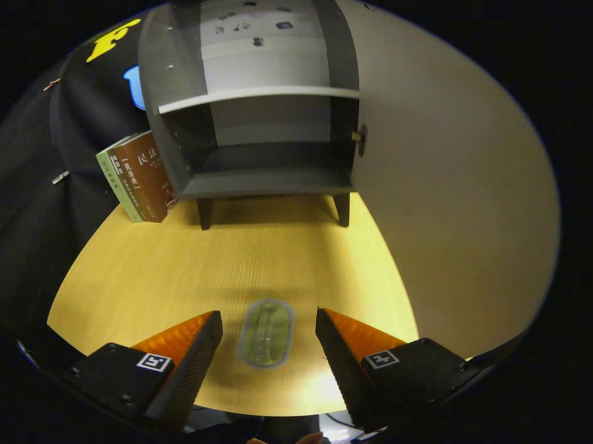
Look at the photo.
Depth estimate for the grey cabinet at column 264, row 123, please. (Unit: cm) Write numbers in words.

fifty-six centimetres

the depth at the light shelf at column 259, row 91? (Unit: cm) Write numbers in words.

twenty-five centimetres

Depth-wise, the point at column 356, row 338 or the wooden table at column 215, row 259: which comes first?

the point at column 356, row 338

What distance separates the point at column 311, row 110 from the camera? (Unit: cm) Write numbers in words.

fifty-four centimetres

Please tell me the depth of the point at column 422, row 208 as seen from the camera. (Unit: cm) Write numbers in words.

seventeen centimetres

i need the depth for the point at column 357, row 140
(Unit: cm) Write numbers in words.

thirty-one centimetres

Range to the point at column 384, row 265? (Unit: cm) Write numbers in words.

thirty-six centimetres

